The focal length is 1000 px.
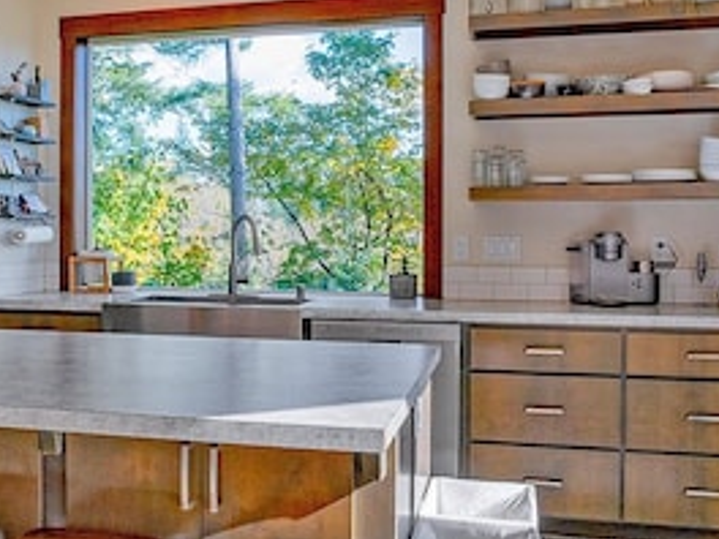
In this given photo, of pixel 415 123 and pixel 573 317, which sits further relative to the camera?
pixel 415 123

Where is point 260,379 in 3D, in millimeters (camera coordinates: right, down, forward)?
(-232, 251, 2293)

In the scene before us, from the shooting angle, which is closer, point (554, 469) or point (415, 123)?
point (554, 469)

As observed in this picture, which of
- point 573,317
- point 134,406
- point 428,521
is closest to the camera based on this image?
point 134,406

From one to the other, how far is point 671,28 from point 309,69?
1.66 meters

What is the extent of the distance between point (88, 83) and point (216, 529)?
3641 millimetres

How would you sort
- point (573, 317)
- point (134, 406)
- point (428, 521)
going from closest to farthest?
point (134, 406), point (428, 521), point (573, 317)

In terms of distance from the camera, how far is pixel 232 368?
8.04ft

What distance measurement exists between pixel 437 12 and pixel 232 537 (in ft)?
10.7

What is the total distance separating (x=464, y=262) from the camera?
4.86m

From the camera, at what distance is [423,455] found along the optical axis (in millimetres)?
2813

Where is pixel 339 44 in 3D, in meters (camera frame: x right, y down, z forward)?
(-0.11, -1.13, 5.00)

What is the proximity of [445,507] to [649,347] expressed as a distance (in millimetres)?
1651

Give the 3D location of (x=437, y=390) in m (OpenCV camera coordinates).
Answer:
(0.30, 0.49, 4.20)

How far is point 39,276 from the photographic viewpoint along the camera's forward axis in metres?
5.13

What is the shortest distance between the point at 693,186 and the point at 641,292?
51 centimetres

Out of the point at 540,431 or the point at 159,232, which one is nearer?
the point at 540,431

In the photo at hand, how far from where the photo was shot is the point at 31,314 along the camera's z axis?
4.50m

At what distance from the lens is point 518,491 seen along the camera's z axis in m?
2.84

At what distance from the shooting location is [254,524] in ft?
7.13

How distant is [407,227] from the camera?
4.97 meters

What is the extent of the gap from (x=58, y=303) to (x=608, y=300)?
2452mm

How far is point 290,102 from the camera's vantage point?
16.6ft
